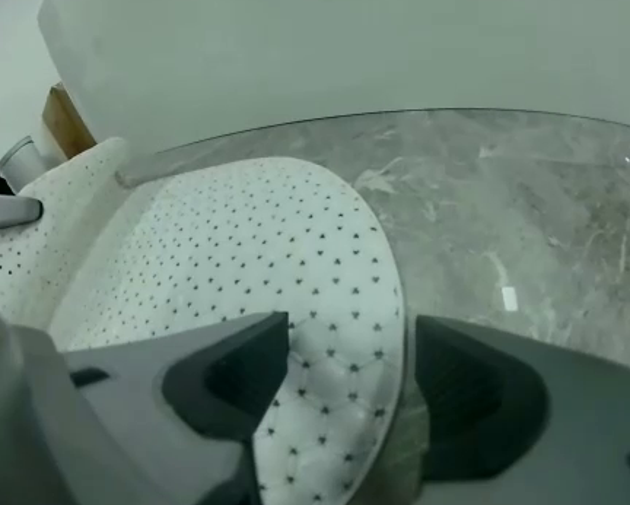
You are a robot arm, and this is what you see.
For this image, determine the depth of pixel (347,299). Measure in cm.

Pixel (347,299) appears at a camera distance of 11.4 centimeters.

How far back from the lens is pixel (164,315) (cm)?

The distance between the lens and pixel (164,315) is 14.2 centimeters.

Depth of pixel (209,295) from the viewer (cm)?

From the lens, pixel (209,295) is about 13.7 centimeters away.

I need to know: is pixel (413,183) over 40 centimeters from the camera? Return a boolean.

False

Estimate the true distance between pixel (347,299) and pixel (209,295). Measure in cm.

Pixel (209,295) lies at a distance from pixel (347,299) of about 8.6 centimeters.

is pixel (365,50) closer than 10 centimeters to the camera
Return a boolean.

False

